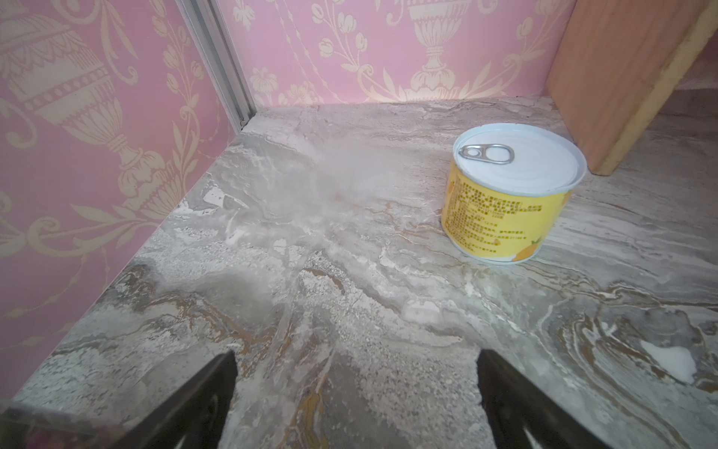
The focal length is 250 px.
Query: How far off is the yellow tin @ (512, 194) from whoever took this picture?
A: 54 mm
B: 143 mm
C: 232 mm
D: 88 mm
Result: B
Query: How far off is the point at (643, 260) from whoever took this picture?
A: 248 mm
B: 358 mm
C: 171 mm
D: 519 mm
Result: C
Query: How far off is the point at (78, 385) from whoever took this picture?
A: 156 mm
B: 86 mm
Result: A
